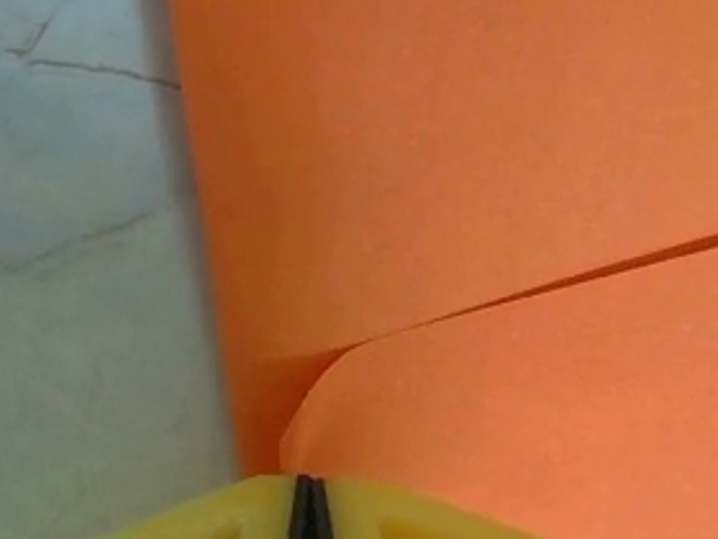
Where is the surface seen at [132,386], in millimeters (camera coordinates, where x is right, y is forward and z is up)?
(-20, 91, -10)

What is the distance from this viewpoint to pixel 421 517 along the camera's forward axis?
0.271 feet

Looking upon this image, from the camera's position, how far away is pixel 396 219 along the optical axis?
98 mm

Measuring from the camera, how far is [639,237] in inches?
4.56

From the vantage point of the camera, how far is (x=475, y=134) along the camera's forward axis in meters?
0.100

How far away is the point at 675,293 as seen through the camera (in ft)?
0.401

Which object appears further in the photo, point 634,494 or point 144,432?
point 634,494

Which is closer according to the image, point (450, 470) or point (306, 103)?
point (306, 103)

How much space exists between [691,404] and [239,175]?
0.072 metres

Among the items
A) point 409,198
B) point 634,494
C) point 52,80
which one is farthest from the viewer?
point 634,494

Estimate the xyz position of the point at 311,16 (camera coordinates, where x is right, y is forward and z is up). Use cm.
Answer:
(-0.4, 8.6, 2.2)

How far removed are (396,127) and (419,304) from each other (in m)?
0.019

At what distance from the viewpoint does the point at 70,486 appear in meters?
0.092

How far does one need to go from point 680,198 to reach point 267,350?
52 millimetres

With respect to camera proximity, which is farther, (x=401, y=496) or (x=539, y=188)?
(x=539, y=188)

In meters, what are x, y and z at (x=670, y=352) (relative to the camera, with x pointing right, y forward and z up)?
(0.037, 0.126, -0.010)

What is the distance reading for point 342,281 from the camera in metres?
0.098

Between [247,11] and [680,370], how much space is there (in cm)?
7.4

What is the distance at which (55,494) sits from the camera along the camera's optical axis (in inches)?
3.60

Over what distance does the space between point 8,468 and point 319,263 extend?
0.033 meters

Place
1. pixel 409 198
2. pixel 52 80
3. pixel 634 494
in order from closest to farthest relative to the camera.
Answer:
pixel 52 80, pixel 409 198, pixel 634 494

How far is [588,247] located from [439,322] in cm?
2.0

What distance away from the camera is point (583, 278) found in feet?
0.373
